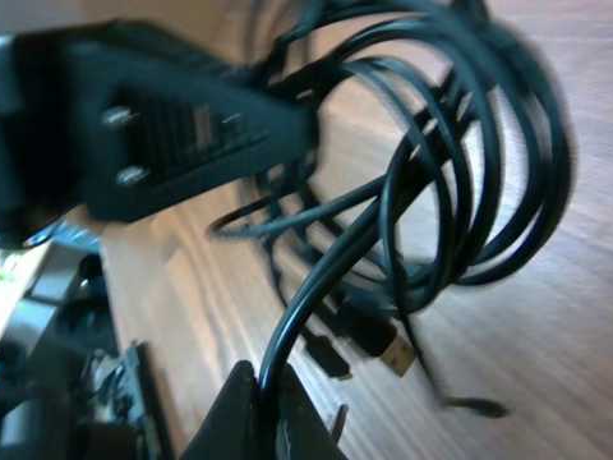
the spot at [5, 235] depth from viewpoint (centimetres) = 12.4
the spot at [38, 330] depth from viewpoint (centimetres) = 214.1
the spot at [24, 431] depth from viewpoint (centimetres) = 30.0
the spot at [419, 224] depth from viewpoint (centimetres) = 29.5
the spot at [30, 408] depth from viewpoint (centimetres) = 31.5
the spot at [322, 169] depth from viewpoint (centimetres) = 39.1
